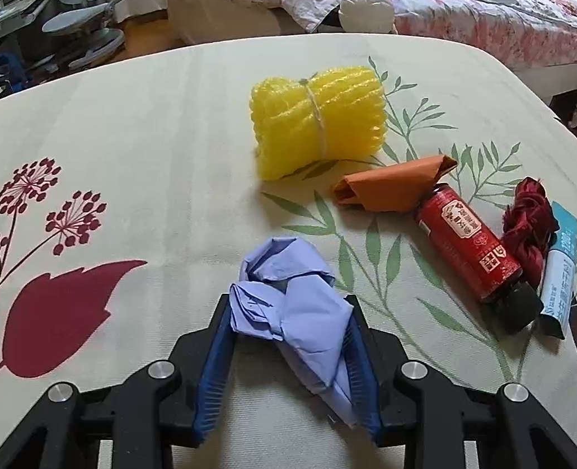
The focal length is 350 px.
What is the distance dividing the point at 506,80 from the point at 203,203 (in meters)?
0.313

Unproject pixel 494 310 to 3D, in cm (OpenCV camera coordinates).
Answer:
(8.8, 3.3, 12.6)

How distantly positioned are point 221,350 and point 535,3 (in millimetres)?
1300

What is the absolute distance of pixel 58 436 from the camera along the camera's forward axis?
0.169ft

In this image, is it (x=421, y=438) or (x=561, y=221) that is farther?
(x=561, y=221)

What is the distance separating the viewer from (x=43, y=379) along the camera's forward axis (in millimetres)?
107

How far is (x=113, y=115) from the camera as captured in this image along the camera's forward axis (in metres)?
0.220

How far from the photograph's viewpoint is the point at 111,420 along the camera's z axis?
2.51 inches

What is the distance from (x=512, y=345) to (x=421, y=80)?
8.54 inches

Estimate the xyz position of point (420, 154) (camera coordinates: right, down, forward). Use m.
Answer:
(0.077, -0.046, 0.188)

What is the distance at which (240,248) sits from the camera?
148 millimetres

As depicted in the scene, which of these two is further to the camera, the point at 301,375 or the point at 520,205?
the point at 520,205

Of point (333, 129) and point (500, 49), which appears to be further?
point (500, 49)

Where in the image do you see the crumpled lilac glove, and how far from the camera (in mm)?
(290,301), 109 mm

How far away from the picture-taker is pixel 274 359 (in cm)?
11.9

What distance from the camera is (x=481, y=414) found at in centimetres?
6.5

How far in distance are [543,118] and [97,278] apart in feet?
1.144

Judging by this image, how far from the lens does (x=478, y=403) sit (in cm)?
6.8
